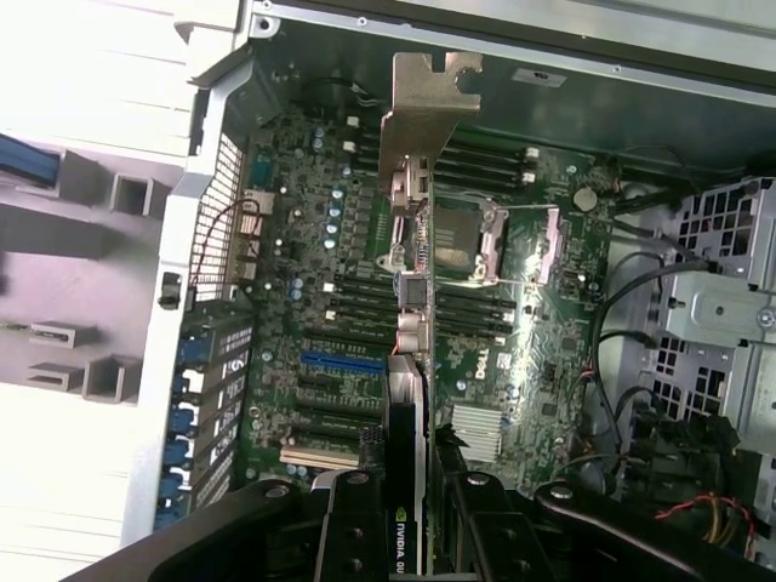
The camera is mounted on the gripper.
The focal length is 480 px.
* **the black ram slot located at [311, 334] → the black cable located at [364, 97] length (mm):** 192
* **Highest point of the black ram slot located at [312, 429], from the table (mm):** 19
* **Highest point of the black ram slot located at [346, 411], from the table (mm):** 19
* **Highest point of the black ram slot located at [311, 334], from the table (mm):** 20
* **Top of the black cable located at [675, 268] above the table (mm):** 81
